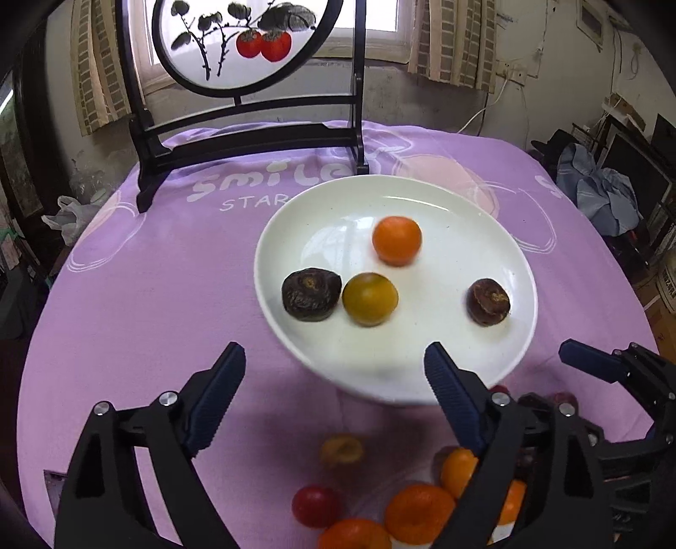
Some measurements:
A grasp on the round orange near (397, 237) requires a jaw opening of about 1.7 inches.
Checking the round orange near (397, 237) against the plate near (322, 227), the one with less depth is the round orange.
